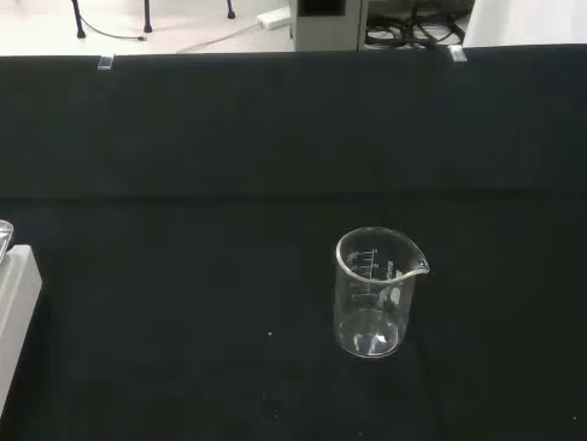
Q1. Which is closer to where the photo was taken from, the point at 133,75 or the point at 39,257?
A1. the point at 39,257

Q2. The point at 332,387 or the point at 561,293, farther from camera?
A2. the point at 561,293

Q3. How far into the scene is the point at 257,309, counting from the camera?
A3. 683 mm

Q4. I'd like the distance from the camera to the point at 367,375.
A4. 630 mm

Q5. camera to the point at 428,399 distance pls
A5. 614 mm

